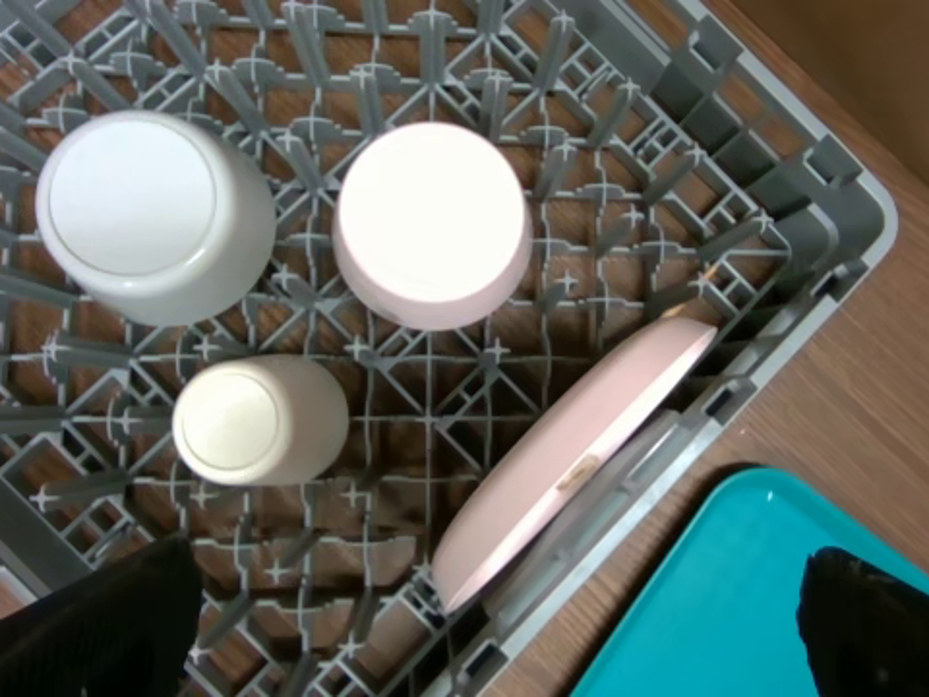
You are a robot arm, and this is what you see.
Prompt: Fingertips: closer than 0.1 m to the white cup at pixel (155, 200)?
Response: no

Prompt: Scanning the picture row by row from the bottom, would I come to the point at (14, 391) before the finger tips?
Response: no

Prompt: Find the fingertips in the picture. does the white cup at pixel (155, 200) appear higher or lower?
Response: higher

